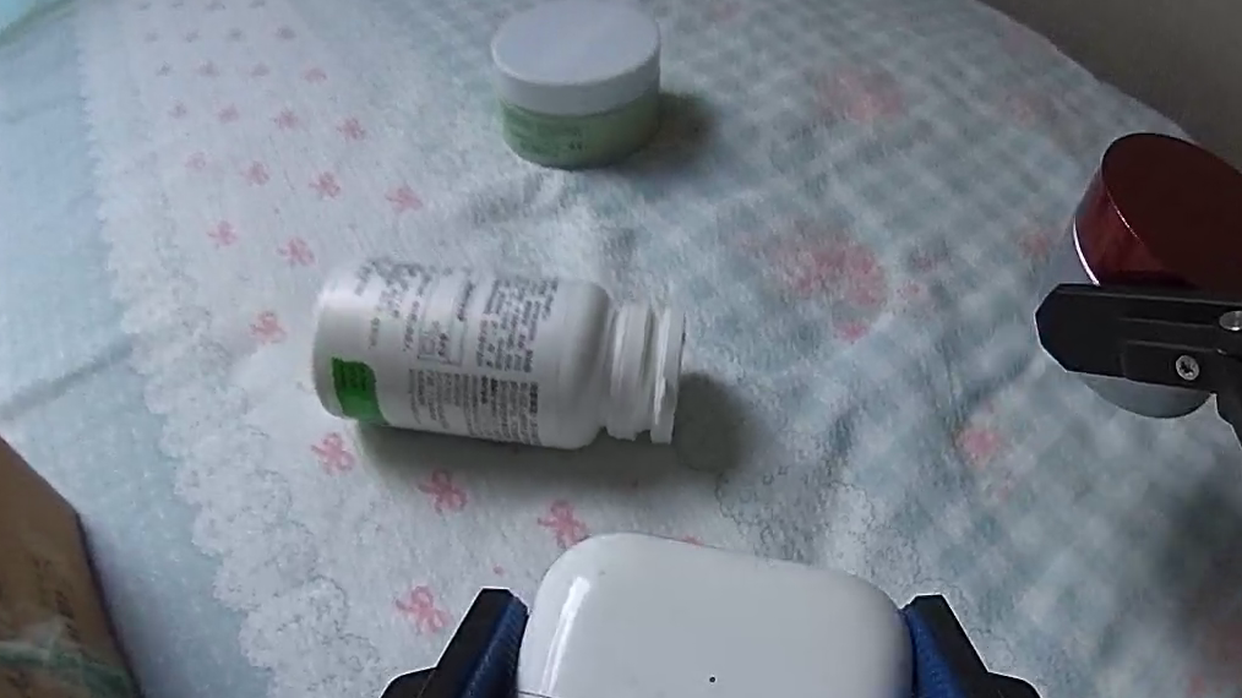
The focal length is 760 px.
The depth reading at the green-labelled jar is 26.0 centimeters.
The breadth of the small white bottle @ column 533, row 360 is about 4.5 centimeters.
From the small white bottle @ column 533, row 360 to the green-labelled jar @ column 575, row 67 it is 13.6 centimeters.
